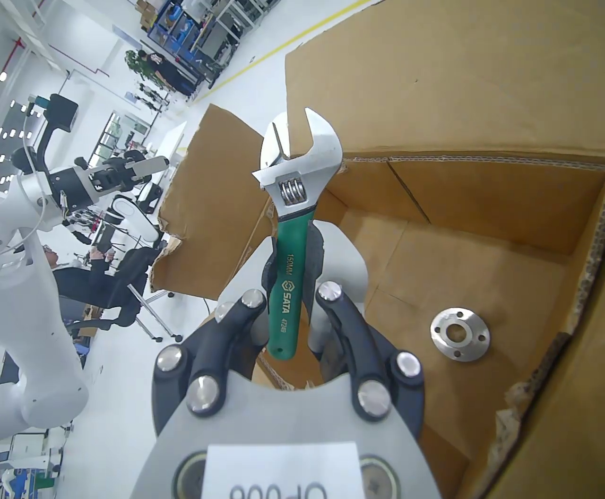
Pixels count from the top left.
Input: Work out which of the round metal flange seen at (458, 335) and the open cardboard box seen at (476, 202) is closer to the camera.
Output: open cardboard box
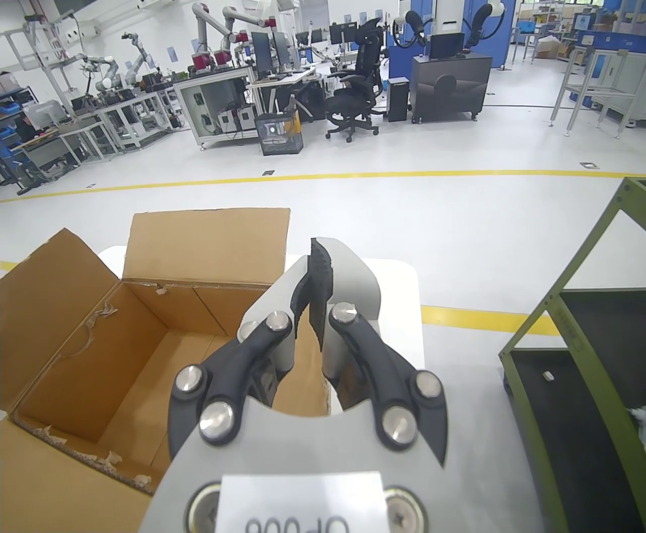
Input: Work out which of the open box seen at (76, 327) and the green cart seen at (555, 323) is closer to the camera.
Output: open box
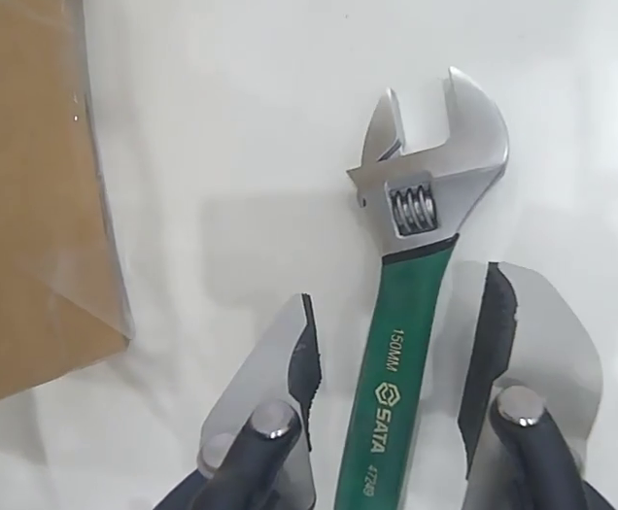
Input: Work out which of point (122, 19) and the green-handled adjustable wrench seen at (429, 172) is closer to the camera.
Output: green-handled adjustable wrench seen at (429, 172)
